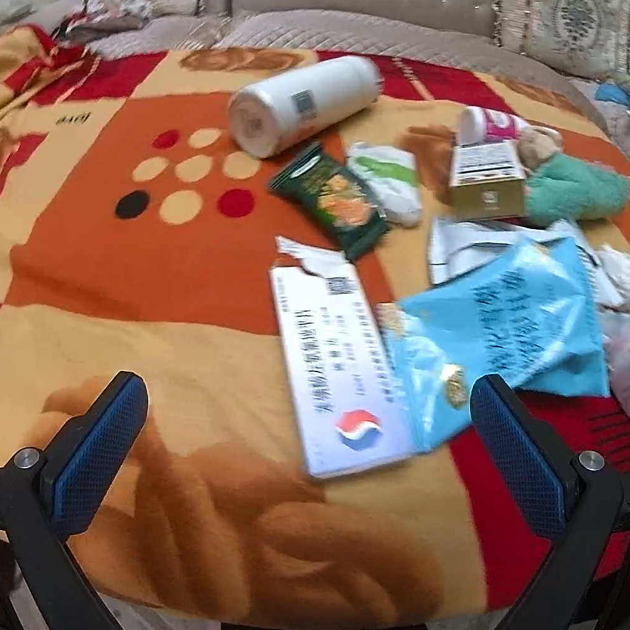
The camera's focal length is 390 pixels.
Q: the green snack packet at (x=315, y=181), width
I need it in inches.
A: 1.6 in
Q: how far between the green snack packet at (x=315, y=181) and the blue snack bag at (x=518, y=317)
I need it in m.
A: 0.156 m
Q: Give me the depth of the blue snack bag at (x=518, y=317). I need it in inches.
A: 6.4 in
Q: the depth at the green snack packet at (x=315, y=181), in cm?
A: 25.6 cm
